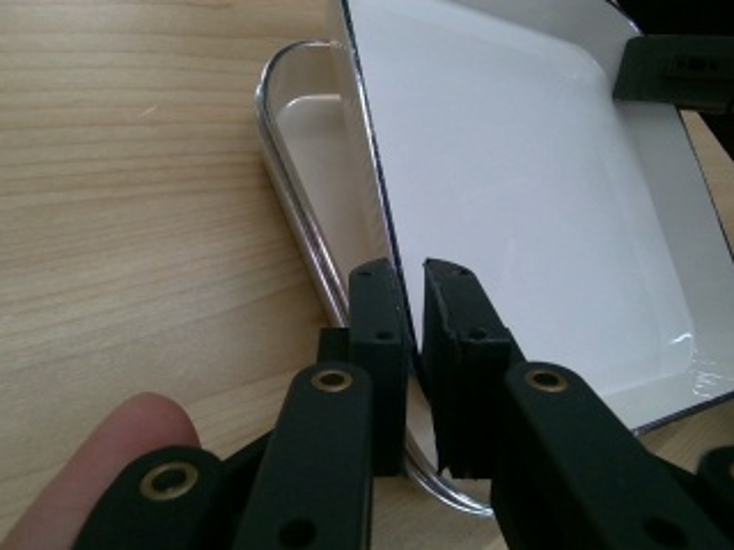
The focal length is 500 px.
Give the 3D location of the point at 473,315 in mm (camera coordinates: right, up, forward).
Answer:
(17, -7, 82)

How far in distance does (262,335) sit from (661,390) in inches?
5.36

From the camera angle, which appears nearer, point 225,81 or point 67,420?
point 67,420

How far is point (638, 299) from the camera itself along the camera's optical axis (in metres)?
0.18

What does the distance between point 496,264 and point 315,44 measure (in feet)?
0.30

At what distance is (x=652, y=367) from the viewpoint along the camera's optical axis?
176 mm

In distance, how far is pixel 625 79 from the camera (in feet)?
0.66

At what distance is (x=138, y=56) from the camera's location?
16.1 centimetres

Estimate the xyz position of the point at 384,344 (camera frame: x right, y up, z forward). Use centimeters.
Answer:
(0.3, -1.0, 7.5)

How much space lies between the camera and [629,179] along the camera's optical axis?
0.656 feet

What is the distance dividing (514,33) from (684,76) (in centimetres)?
6.5

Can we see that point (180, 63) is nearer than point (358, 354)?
No

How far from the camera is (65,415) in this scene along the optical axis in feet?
0.36

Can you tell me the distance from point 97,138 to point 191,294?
2.12 inches

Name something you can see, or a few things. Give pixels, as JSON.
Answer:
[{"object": "clear tray", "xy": [303, 173]}]

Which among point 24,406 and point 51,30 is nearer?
point 24,406

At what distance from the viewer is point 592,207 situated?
0.605ft

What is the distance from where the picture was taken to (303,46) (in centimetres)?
16.0
